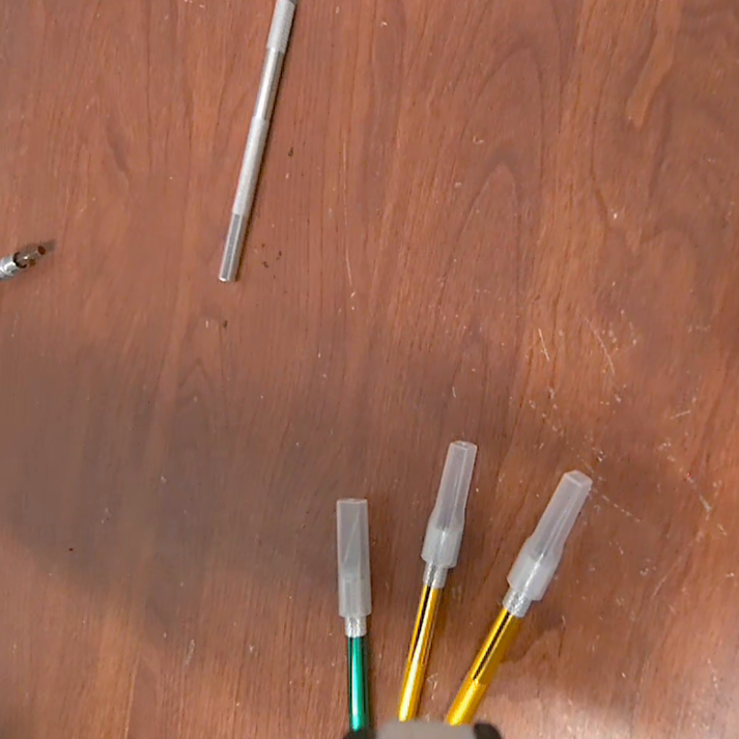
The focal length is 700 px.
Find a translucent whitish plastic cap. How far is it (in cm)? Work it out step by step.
Position in the image: (538, 558)
Opposite edges: (512, 614), (579, 472)
Size in pixels = sqrt((579 - 512)**2 + (614 - 472)**2) = 157 px
True size ~ 5.0 cm
Depth = focal length * true size / size in pixels = 700 * 5.0 / 157 = 22.3 cm
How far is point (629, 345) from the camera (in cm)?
21.8
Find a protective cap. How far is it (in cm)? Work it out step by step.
Position in the image: (449, 515)
Opposite edges: (436, 570), (462, 441)
Size in pixels = sqrt((462 - 436)**2 + (570 - 441)**2) = 132 px
True size ~ 4.2 cm
Depth = focal length * true size / size in pixels = 700 * 4.2 / 132 = 22.3 cm
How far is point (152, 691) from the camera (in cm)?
33.0
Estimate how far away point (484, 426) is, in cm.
24.3
